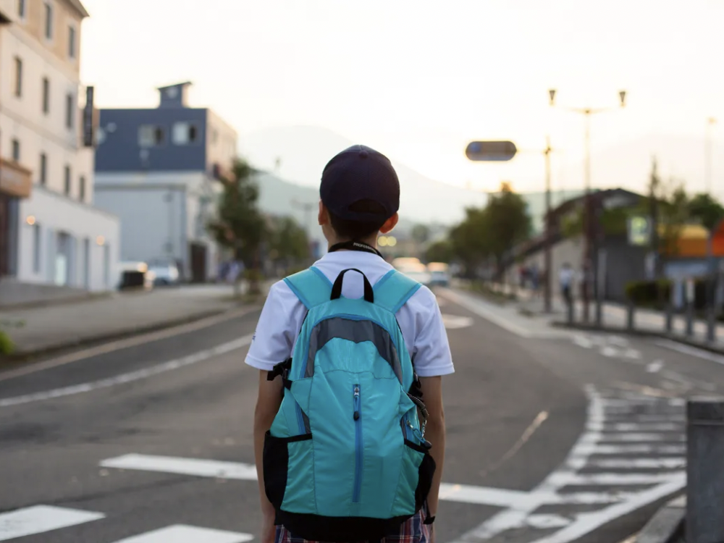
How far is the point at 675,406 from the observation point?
487 inches

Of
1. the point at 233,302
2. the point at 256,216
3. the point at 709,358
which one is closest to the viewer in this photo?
the point at 709,358

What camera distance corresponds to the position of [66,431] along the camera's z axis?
949 centimetres

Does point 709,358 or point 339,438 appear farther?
point 709,358

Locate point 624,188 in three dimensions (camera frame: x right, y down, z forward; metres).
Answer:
(6.70, -2.12, 26.01)

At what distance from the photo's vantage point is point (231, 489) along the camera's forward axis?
6940 mm

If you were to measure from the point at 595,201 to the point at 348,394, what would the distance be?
1848 inches

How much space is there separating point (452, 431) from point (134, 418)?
3318 millimetres

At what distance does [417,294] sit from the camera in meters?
2.59

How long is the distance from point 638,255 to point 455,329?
28951mm

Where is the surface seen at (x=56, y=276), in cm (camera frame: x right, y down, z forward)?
(-1254, 22, 4173)

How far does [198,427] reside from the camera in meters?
10.0

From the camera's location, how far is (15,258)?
35.1m

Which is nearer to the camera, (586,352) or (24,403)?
(24,403)

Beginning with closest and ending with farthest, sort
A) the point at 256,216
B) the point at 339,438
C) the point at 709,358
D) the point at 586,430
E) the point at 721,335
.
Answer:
1. the point at 339,438
2. the point at 586,430
3. the point at 709,358
4. the point at 721,335
5. the point at 256,216

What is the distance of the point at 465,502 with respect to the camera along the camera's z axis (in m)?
6.84

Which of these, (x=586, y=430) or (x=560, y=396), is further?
(x=560, y=396)

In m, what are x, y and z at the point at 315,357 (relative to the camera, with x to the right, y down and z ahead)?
(-0.11, 0.20, 2.37)

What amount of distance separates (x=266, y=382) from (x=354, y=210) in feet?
1.63

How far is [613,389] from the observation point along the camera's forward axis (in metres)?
14.1

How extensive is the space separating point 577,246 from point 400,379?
58935mm

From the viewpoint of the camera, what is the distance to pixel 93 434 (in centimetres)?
937

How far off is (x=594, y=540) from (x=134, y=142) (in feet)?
252
